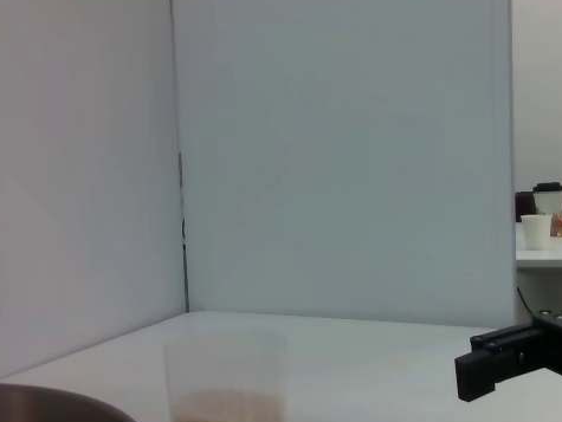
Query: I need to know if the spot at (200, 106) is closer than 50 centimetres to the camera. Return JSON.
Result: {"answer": false}
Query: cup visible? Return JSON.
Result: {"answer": true}
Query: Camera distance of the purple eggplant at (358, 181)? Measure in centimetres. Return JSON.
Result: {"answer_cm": null}
